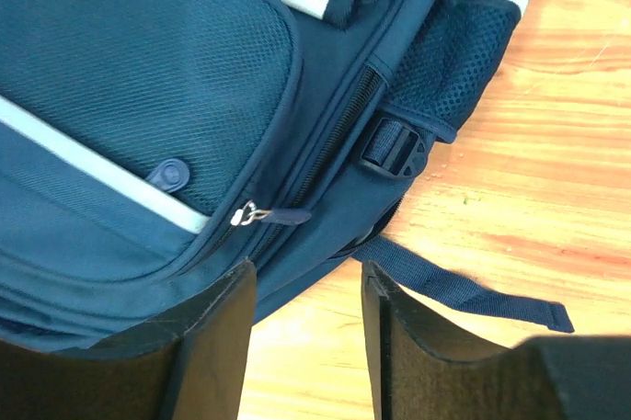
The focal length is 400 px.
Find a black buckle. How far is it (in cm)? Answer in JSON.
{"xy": [394, 153], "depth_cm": 20.8}
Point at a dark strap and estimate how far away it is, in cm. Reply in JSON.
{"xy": [450, 289], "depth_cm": 26.8}
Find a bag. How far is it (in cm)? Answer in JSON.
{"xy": [179, 137], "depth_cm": 16.9}
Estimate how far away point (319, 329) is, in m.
0.285
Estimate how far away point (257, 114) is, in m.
0.167
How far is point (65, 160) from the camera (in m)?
0.171
